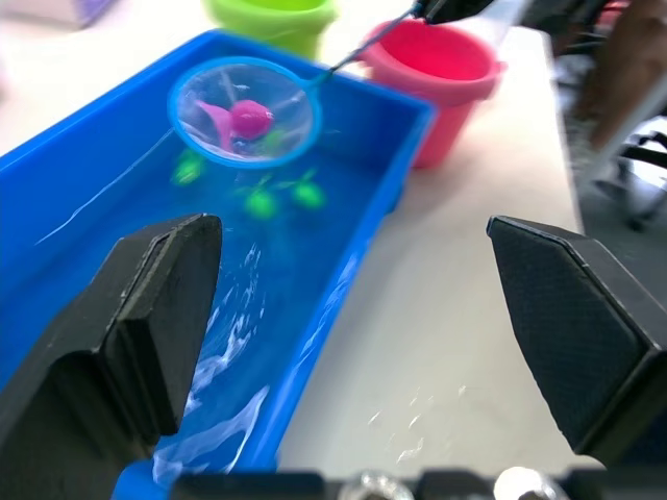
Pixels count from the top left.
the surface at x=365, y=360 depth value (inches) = 9.5
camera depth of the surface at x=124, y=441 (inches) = 2.5
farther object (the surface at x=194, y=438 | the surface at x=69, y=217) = surface at x=69, y=217
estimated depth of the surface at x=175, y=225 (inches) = 3.1
